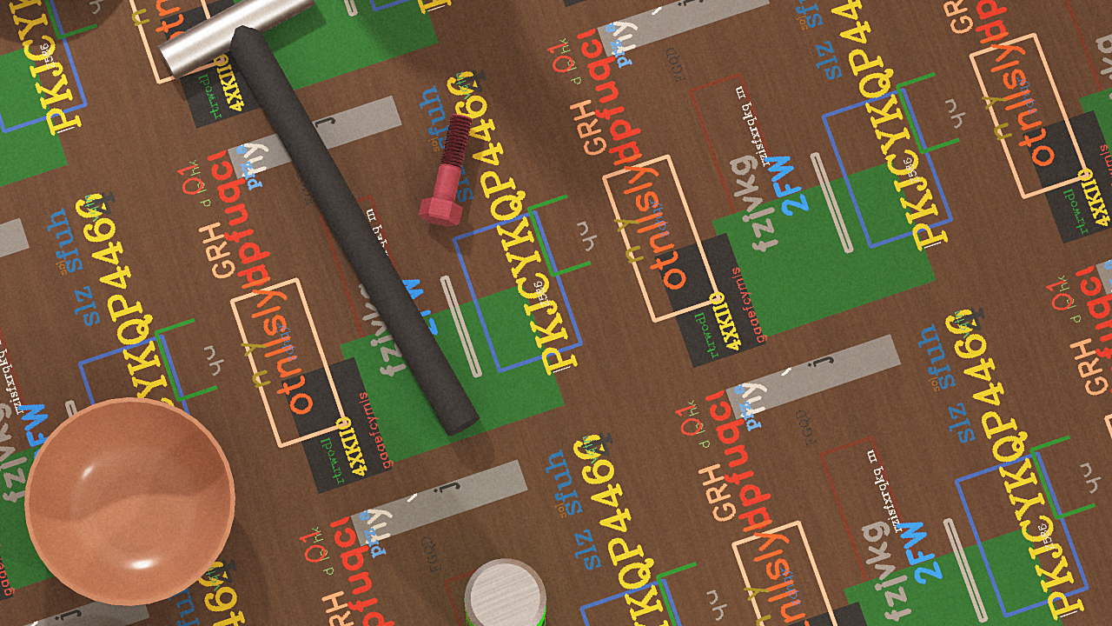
Looking at this photo, what's the depth of point <182, 470>? In metres, please. Roughly is fine.
=> 2.9
How far from the bolt at <448, 176> is the bowl at <129, 501>? In metres, please. Roughly is fine.
=> 0.3
Along the viewing direction, how far away is point <107, 548>? In metres, please. Roughly is fine.
=> 2.9
distance camera the bowl at <129, 501>
In metres, please. Roughly is fine.
=> 2.9
Along the viewing direction, how far away is point <346, 227>? In metres, please. Roughly is fine.
=> 2.9
What distance is there between the hammer at <324, 187> and point <130, 400>? In metres, please. Roughly is fine.
=> 0.2
How distant is point <425, 294> from point <107, 548>? In metres, please. Roughly is fine.
=> 0.3
the hammer at <324, 187> further than 1.4 metres from cam
=> yes
